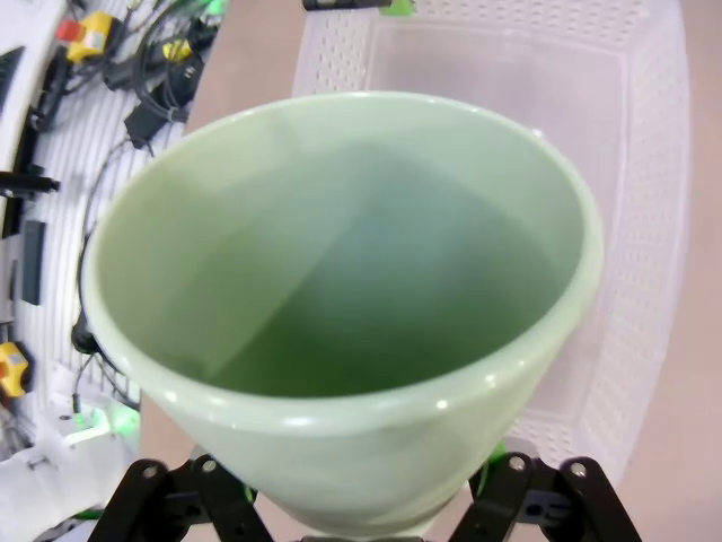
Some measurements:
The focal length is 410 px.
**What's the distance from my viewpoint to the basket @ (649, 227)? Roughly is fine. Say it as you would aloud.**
Nine inches

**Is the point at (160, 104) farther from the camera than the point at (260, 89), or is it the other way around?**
The point at (160, 104)

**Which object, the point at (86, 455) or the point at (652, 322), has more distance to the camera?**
The point at (86, 455)

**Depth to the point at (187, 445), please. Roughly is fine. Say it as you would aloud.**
Thirteen inches

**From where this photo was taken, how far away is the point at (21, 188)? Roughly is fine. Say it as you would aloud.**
Sixteen inches

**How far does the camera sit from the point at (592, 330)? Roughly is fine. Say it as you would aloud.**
Ten inches

